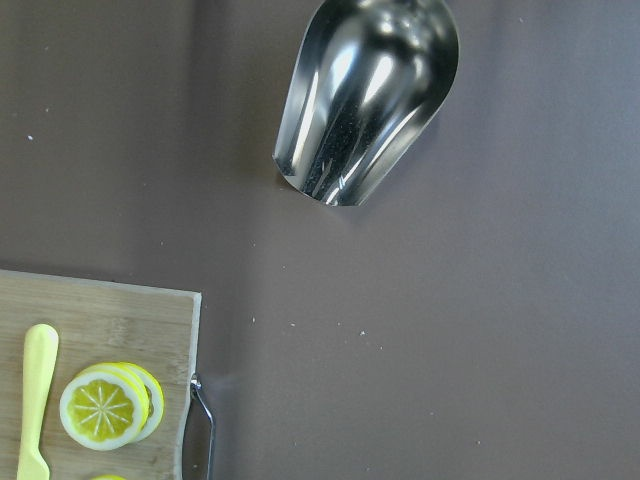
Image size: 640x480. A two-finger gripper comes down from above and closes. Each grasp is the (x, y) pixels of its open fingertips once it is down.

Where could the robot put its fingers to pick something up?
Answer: [[69, 362], [161, 444]]

